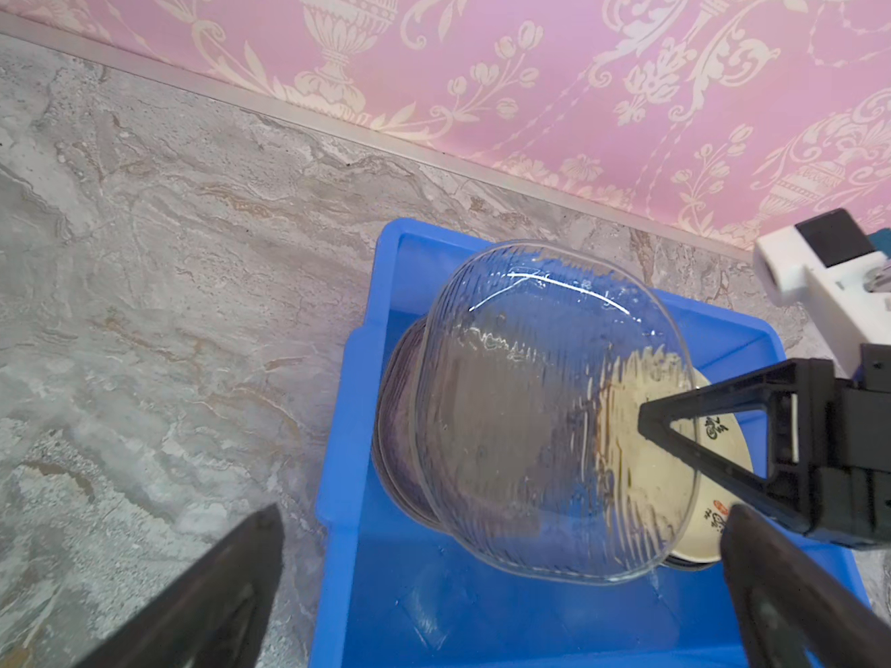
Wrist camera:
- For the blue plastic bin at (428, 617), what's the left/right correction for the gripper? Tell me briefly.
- Estimate: 4.5 cm left.
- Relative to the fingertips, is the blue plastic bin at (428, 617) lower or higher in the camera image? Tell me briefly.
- The blue plastic bin at (428, 617) is lower in the camera image.
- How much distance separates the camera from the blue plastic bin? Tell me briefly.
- Its depth is about 27.7 cm.
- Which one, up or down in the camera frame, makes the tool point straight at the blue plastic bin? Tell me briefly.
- That's a move down.
